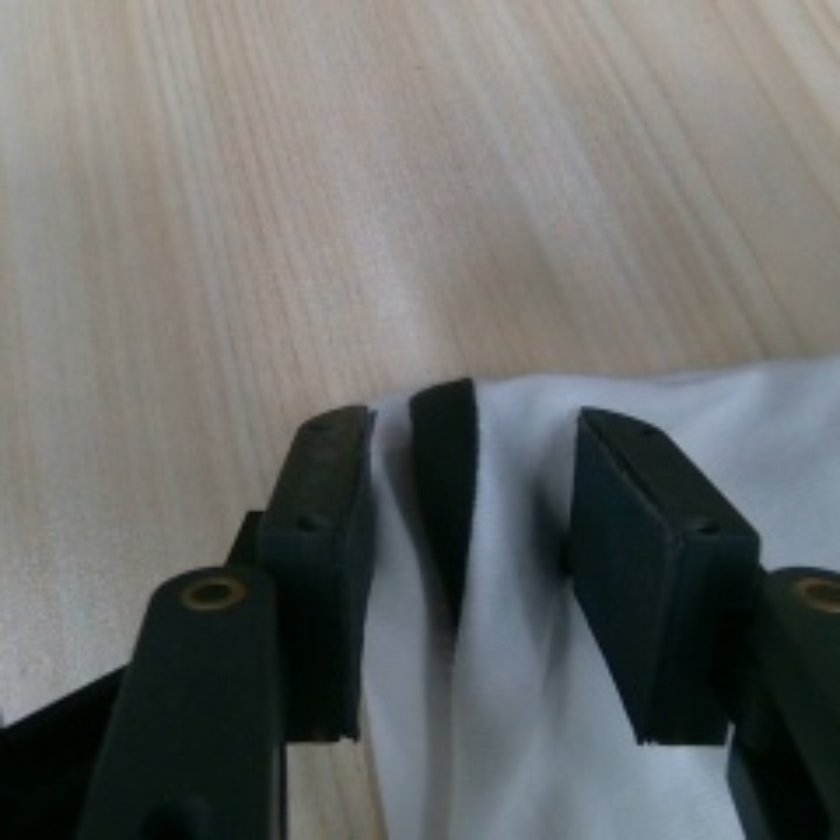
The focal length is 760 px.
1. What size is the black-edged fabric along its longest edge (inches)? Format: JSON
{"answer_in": 1.1}
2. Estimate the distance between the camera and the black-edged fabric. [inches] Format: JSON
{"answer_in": 3.8}
